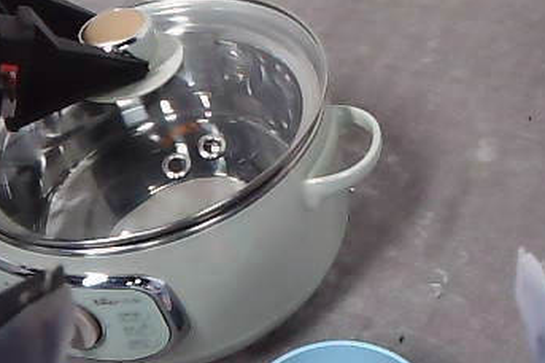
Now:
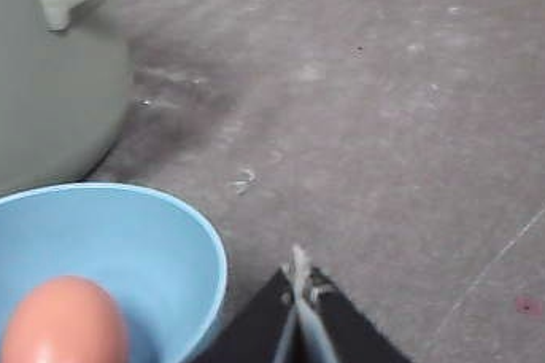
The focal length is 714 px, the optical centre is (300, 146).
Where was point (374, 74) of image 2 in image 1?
[544, 155]
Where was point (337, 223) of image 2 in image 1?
[519, 335]
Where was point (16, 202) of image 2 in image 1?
[301, 356]
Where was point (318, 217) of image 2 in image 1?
[503, 327]
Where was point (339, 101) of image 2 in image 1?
[513, 189]
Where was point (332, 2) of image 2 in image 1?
[501, 51]
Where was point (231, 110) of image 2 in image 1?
[421, 197]
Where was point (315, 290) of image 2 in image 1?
on the gripper
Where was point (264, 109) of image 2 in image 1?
[449, 196]
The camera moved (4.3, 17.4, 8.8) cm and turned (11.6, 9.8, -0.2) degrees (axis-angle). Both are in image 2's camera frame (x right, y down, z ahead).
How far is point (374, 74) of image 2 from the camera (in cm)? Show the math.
Same point in image 1: (544, 155)
Lens distortion: small
With the camera's turn undone = (544, 155) rotated by (-11.6, -9.8, 0.2) degrees = (417, 299)
Parallax in y = 299 - 74 = 225 px
Pixels from centre = 299 - 146 = 153 px
Depth = (focal length * move down - pixels from centre * move ahead) / parallax = (714 * 17.4 - 153 * 8.8) / 225 = (12423.6 - 1346.4) / 225 = 11077.2 / 225 = 49.2 cm
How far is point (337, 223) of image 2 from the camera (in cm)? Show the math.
Same point in image 1: (519, 335)
Lens distortion: small
With the camera's turn undone = (519, 335) rotated by (-11.6, -9.8, 0.2) degrees = (401, 491)
Parallax in y = 491 - 223 = 268 px
Pixels from centre = 491 - 146 = 345 px
Depth = (focal length * move down - pixels from centre * move ahead) / parallax = (714 * 17.4 - 345 * 8.8) / 268 = (12423.6 - 3036) / 268 = 9387.6 / 268 = 35.0 cm
